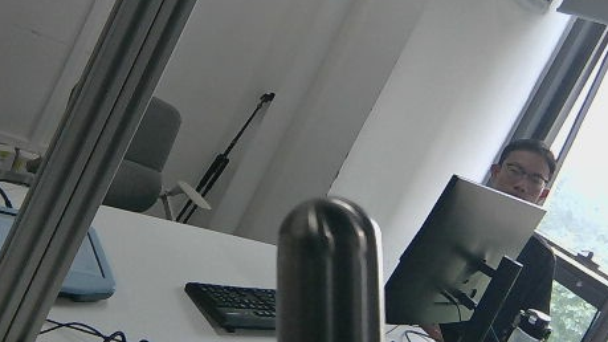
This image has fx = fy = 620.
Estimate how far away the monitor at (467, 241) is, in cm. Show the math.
Real size ~ 31.5 cm
Edges: (415, 323), (500, 192)
Apparent size = sqrt((500 - 415)**2 + (323 - 192)**2) = 156 px
Depth = focal length * real size / apparent size = 620 * 31.5 / 156 = 125.2 cm
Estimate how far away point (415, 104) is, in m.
2.616
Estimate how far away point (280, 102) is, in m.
2.759
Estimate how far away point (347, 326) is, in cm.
10.6
